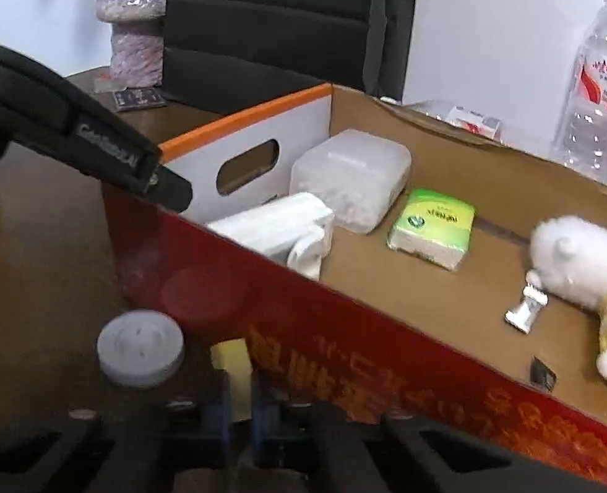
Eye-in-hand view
How far back from the lens is the spot at (x=99, y=211) in centimetres? Return JSON.

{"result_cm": 29.0}

Looking at this photo, what's the depth of the spot at (x=559, y=240) in centimetres? Return JSON.

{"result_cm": 25.3}

50 centimetres — is the spot at (x=468, y=169) closer than that to the camera? Return JSON.

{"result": true}

Is the spot at (x=270, y=370) less than 10 centimetres from the camera? Return JSON.

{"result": false}

I'd like the distance from the camera to the spot at (x=563, y=205). (Unit: centimetres) Return JSON.

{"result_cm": 28.8}

Depth reading at the spot at (x=162, y=390) in centimetres? Return JSON.

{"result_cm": 18.1}

what depth is the spot at (x=38, y=253) at
(Unit: centimetres) Return JSON.

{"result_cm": 24.5}

How far is the spot at (x=559, y=240) to the spot at (x=38, y=253) in centimetres? Return JSON.

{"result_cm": 31.6}

